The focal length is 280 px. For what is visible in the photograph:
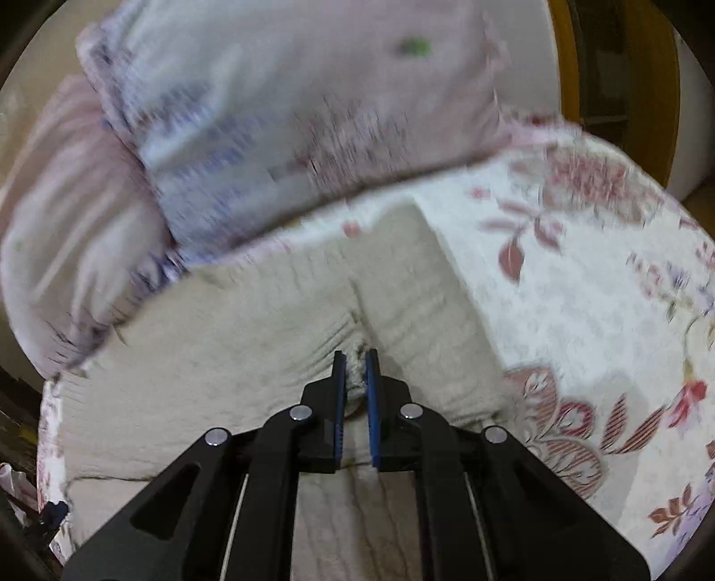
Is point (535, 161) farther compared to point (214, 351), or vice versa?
point (535, 161)

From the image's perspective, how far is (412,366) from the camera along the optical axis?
0.120 meters

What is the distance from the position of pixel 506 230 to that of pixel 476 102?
0.140 metres

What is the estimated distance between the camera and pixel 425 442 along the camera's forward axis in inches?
2.55

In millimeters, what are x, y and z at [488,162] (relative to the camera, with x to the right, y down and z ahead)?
(139, -138, 244)

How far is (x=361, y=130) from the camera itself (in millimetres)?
210

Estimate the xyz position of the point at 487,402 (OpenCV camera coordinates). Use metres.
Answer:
(0.053, 0.045, 0.097)

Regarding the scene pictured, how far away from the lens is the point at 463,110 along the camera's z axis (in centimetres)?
20.3

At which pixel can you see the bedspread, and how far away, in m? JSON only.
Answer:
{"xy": [581, 290], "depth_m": 0.133}

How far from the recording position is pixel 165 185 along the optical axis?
220mm

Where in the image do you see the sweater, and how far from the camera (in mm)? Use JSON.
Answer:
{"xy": [250, 322], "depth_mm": 181}

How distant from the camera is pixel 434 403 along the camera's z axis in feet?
0.342

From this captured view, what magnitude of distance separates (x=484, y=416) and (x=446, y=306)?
0.056m

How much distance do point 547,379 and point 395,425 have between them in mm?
93

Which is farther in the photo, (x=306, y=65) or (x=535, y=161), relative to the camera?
(x=535, y=161)

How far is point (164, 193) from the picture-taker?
225 millimetres

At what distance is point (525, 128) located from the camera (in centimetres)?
25.9

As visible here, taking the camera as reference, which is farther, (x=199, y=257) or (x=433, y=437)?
(x=199, y=257)

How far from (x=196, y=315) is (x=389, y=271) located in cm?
17.2
